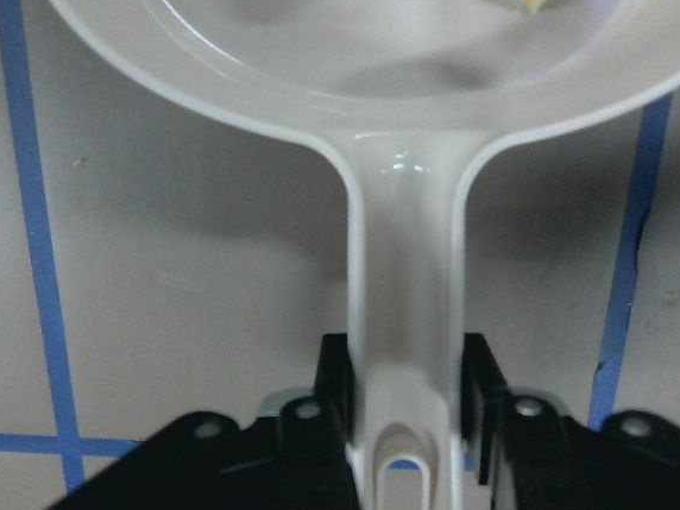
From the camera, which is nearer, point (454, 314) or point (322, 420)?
point (322, 420)

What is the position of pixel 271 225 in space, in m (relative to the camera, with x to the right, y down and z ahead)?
(-0.027, -0.012, 0.216)

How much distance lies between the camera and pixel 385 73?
0.619 ft

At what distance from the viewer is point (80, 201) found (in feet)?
0.714

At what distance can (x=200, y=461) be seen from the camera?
9.5 centimetres

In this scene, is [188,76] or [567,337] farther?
[567,337]

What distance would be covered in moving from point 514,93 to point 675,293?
0.352 feet

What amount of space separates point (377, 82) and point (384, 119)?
21 millimetres

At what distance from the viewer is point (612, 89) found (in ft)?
0.545

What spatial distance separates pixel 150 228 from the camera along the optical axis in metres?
0.219

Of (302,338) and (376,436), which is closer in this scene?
(376,436)

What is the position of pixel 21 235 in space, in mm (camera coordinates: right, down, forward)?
(-126, -8, 222)

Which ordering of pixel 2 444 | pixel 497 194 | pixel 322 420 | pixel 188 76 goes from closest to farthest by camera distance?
pixel 322 420
pixel 188 76
pixel 497 194
pixel 2 444

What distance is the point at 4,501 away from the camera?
24.7 cm

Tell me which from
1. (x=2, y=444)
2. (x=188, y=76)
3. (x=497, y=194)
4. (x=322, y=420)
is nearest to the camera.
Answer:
(x=322, y=420)

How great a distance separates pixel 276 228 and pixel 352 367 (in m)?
0.087

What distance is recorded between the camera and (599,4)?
178 millimetres

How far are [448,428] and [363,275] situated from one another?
4.7cm

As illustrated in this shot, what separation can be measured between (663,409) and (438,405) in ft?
0.445

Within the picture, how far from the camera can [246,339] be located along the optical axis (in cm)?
22.7

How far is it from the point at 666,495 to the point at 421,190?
93 millimetres

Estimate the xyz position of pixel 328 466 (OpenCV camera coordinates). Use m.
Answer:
(-0.002, 0.034, 0.090)

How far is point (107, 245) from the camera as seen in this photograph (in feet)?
0.725
